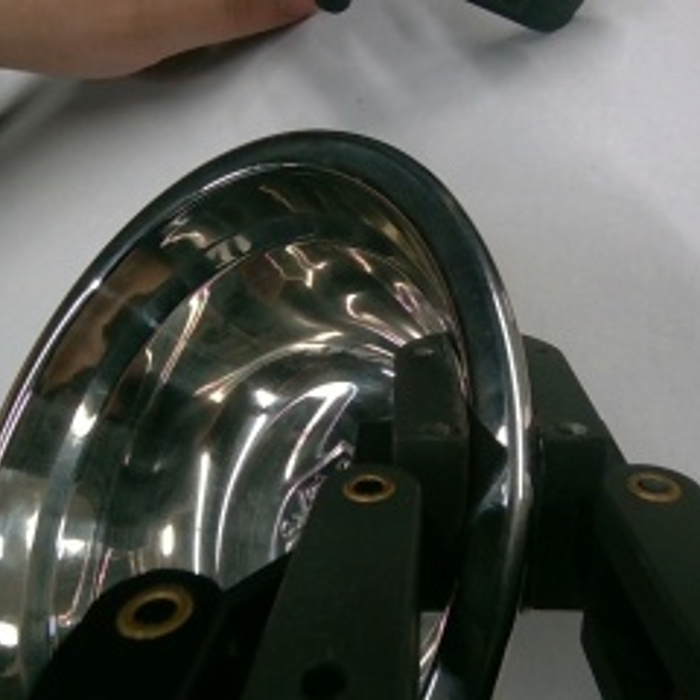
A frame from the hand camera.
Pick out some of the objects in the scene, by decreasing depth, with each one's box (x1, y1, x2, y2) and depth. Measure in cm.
black plastic part: [388, 335, 470, 610]; 8.9 cm
black plastic part: [525, 338, 618, 610]; 8.7 cm
black plastic part: [242, 467, 420, 700]; 6.1 cm

